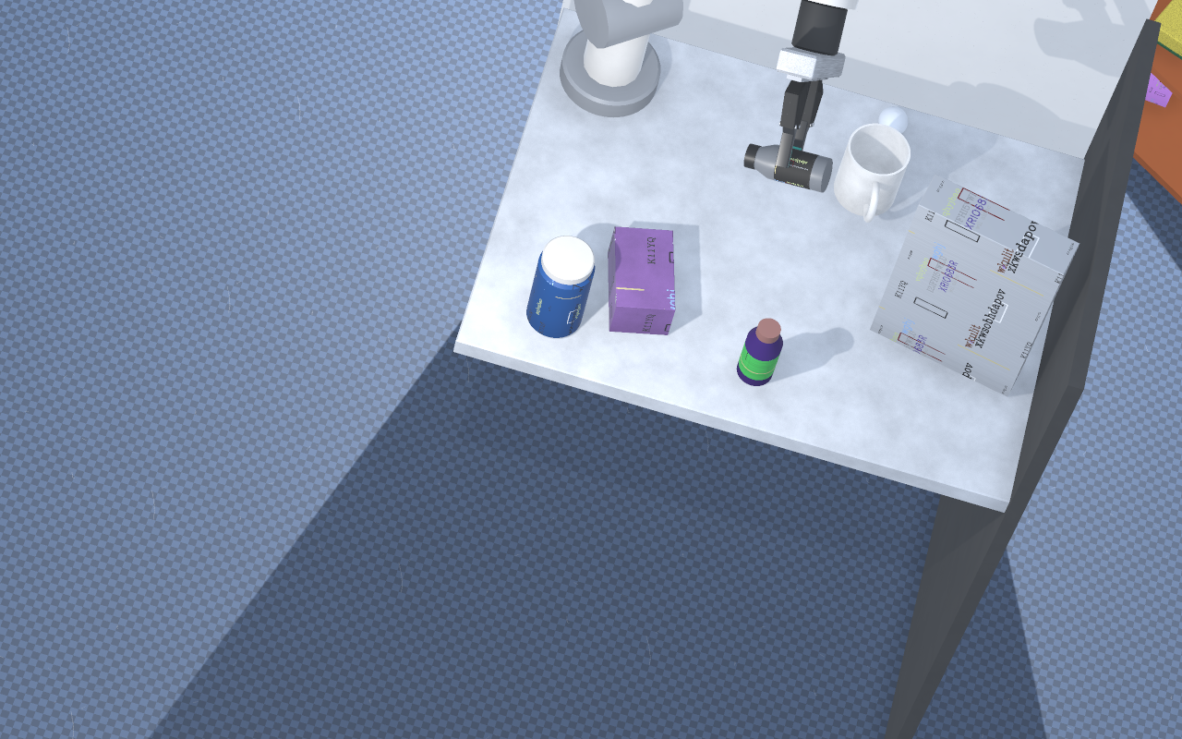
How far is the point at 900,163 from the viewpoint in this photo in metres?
5.03

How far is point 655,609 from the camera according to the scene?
5650mm

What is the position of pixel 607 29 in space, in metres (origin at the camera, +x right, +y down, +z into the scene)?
(0.021, -0.438, 4.904)

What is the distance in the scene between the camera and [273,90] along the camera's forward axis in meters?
6.04

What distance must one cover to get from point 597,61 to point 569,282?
0.40 m

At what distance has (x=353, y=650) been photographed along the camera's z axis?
18.181 ft

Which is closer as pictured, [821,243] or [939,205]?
[939,205]

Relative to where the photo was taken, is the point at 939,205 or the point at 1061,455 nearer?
the point at 939,205

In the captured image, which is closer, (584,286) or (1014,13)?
(584,286)

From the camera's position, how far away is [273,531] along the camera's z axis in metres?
5.62

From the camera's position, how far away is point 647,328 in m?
4.89

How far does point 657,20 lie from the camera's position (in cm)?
493.3

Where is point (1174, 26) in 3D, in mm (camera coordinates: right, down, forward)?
(925, -544, 6049)

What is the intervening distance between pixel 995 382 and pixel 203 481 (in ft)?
4.36

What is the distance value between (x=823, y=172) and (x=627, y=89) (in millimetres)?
504

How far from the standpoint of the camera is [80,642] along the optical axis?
5.49 m

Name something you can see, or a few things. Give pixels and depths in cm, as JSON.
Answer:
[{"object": "ball", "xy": [894, 118], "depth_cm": 508.9}, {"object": "bottle", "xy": [798, 168], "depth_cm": 463.6}]

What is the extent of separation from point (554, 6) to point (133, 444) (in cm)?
107.9
